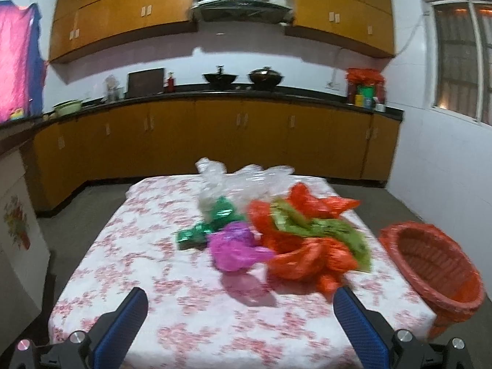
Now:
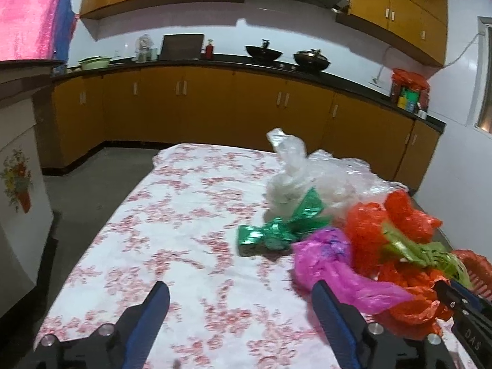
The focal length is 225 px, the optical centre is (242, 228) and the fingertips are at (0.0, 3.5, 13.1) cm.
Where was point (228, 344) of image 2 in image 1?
[166, 300]
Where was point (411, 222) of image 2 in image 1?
[308, 205]
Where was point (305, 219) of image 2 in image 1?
[221, 219]
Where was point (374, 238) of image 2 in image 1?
[266, 222]
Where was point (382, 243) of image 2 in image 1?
[271, 224]
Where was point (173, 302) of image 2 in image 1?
[135, 280]
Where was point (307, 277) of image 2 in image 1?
[215, 255]
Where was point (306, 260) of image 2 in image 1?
[214, 244]
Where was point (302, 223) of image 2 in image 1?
[221, 222]
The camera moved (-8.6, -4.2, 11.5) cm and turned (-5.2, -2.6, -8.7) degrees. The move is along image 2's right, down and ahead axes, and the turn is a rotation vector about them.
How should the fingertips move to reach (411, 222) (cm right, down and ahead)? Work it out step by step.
Same point in image 1: (308, 205)
Lens distortion: too large to triangulate
Depth by eye ≈ 22.8 cm
Right of the camera ≈ 21.7 cm
Down from the camera ≈ -0.7 cm
Offset = (right, down, depth) - fingertips = (21.7, -0.7, 22.8) - (0.0, 3.5, 13.1) = (21.7, -4.2, 9.7) cm
Would closing now pinch that exact spot? no
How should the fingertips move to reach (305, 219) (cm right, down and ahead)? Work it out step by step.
Same point in image 1: (221, 219)
Lens distortion: small
Without the rotation = (221, 219) rotated by (5.2, 2.6, 8.7) degrees = (234, 196)
Shift in x = 234 - 305 = -71 px
Pixels from centre = 234 - 242 = -8 px
Depth = (focal length × move right - pixels from centre × move ahead) / shift = (225 × (-8.6) - (-8) × 11.5) / (-71) = (-1935 - (-92)) / (-71) = -1843 / (-71) = 26.0 cm
Right of the camera ≈ 7.5 cm
Down from the camera ≈ -1.0 cm
Offset = (right, down, depth) - fingertips = (7.5, -1.0, 26.0) - (0.0, 3.5, 13.1) = (7.5, -4.5, 12.9) cm
Would closing now pinch that exact spot? no
